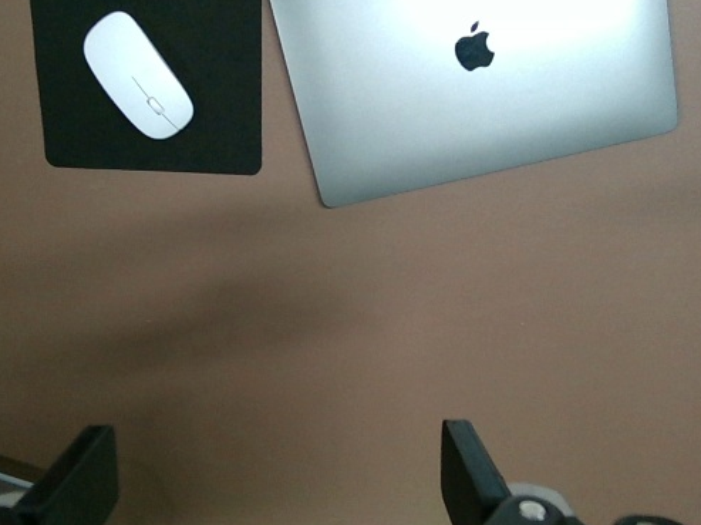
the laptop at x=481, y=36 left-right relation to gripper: right
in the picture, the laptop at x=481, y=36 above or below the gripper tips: above
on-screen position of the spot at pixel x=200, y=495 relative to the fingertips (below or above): below
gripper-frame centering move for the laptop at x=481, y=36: right: 14.4 cm, then up: 19.2 cm
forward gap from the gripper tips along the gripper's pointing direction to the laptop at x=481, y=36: 30.2 cm
